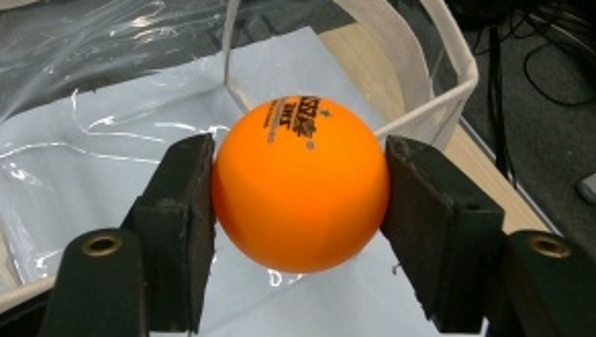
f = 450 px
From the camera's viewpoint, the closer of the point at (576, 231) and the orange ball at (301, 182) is the orange ball at (301, 182).
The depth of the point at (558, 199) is 1298 millimeters.
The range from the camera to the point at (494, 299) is 72 millimeters.
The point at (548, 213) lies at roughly 1269 millimeters from the camera.
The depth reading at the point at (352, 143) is 78 millimeters.
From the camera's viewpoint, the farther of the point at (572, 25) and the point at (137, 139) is the point at (572, 25).
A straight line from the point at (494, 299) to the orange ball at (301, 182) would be 35 millimeters long.
